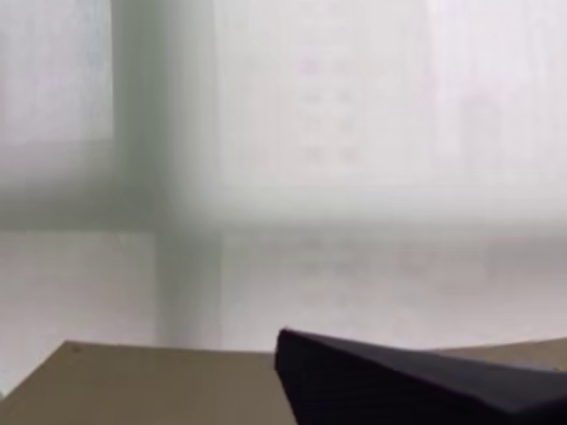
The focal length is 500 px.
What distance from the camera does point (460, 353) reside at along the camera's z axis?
1.859 ft

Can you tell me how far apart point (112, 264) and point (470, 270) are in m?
0.489

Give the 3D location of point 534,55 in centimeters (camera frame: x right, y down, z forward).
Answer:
(38.4, -21.8, 63.5)

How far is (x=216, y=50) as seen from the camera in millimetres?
597

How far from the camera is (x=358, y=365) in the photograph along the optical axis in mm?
83

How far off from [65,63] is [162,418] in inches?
17.68

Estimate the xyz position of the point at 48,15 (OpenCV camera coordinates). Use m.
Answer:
(-0.293, -0.265, 0.559)

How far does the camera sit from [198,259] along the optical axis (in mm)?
629

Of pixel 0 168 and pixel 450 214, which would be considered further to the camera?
pixel 450 214

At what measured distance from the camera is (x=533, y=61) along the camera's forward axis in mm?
636

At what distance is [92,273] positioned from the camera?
1.997ft

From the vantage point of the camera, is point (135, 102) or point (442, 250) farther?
point (442, 250)

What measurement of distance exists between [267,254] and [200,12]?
1.052 ft

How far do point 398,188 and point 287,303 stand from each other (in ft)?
0.681

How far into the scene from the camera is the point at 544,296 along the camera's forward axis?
676 millimetres

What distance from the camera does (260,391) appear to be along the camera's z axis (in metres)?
0.463

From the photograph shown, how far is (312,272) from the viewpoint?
0.645m

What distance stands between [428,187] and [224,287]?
301 mm

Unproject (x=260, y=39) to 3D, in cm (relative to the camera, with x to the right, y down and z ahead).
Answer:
(-2.1, -21.6, 60.1)

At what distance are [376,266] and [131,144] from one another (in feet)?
1.165
